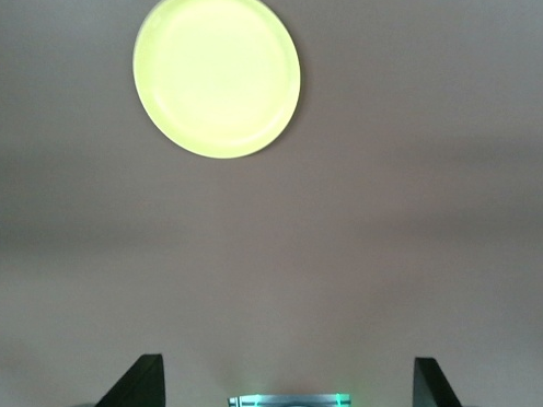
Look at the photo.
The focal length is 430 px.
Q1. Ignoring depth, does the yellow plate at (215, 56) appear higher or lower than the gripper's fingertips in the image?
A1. Higher

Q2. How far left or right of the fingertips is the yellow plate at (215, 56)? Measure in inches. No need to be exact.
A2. Left 4 inches

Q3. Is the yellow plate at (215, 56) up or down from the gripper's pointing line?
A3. Up

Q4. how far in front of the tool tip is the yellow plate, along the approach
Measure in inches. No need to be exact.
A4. 13 inches

